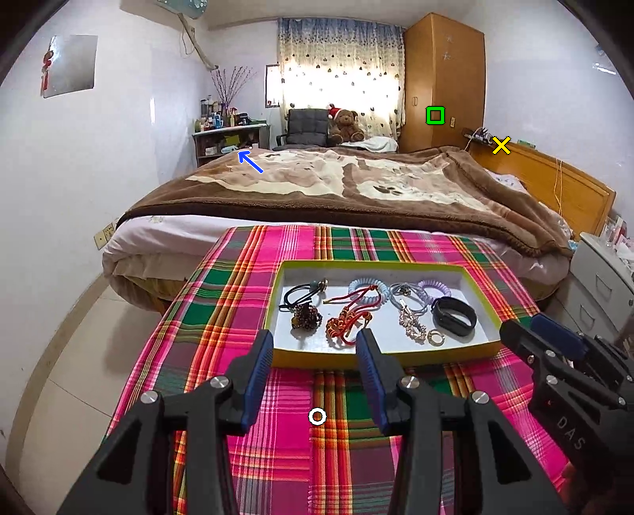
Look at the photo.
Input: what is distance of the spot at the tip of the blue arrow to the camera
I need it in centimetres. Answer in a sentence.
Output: By my estimate, the spot at the tip of the blue arrow is 142.0 cm from the camera.
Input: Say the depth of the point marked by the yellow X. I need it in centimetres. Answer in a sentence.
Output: The distance between the lens and the point marked by the yellow X is 123.5 cm.
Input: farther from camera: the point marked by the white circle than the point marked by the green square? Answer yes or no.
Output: no
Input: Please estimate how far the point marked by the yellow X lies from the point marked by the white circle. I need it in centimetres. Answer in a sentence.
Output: From the point marked by the yellow X to the point marked by the white circle it is 207.5 cm.
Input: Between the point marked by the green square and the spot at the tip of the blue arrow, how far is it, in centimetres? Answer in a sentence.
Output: The segment joining the spot at the tip of the blue arrow and the point marked by the green square has a length of 159.1 cm.
